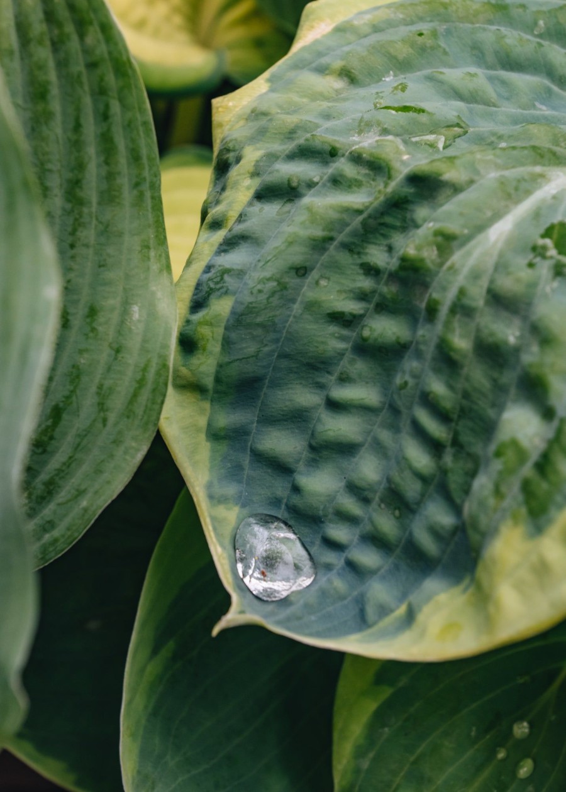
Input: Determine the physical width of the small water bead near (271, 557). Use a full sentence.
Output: In reality, the small water bead near (271, 557) is 1.1 centimetres wide.
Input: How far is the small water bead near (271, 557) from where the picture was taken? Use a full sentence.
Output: Measured from the camera, the small water bead near (271, 557) is 17.7 centimetres away.
